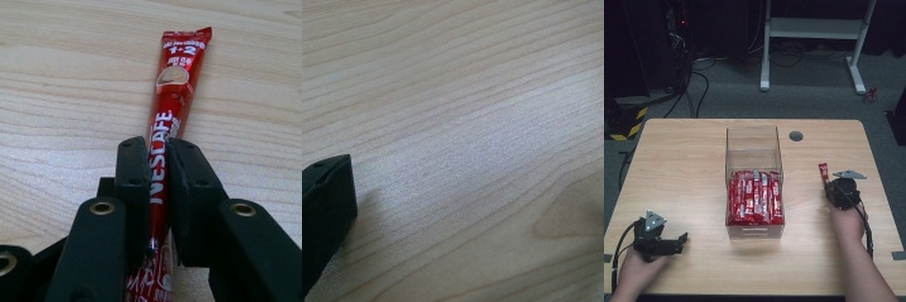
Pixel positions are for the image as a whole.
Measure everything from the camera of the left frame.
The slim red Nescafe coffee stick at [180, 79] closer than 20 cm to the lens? yes
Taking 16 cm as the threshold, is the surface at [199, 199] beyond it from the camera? no
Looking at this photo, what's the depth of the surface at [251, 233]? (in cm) It's roughly 6.4 cm from the lens.
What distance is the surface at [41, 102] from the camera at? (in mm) The depth is 141 mm.
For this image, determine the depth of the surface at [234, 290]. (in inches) Somewhere near 2.5 in.
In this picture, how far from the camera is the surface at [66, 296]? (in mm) It's roughly 47 mm from the lens.
